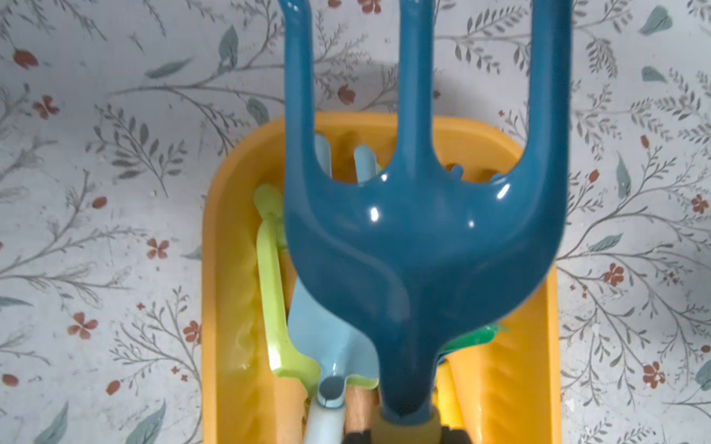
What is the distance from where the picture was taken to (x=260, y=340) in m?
0.205

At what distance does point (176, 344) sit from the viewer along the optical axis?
0.219 meters

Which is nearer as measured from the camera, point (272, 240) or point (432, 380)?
point (432, 380)

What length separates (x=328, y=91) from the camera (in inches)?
9.31

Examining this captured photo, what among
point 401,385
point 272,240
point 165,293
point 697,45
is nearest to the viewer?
point 401,385

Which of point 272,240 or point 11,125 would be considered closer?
point 272,240

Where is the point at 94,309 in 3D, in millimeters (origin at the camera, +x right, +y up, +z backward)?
(-142, -46, -219)

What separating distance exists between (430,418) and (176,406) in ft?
0.617

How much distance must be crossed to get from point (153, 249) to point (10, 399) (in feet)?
0.330

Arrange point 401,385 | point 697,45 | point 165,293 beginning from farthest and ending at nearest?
point 697,45, point 165,293, point 401,385

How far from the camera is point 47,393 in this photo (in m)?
0.214

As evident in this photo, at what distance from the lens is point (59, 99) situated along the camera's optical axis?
22.7 cm

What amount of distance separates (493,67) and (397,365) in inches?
8.80

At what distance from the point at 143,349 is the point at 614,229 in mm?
312

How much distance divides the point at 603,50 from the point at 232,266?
0.926 feet

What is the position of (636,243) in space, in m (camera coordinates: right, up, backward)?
(0.205, -0.014, -0.239)

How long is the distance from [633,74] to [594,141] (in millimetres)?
59

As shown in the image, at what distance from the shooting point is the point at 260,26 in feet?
0.778

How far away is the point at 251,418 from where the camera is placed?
192 mm

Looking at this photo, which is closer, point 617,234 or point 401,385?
point 401,385

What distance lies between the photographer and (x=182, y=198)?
22.6 centimetres

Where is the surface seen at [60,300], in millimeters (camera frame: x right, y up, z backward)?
(-158, -41, -218)

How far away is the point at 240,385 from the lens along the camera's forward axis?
18.1cm
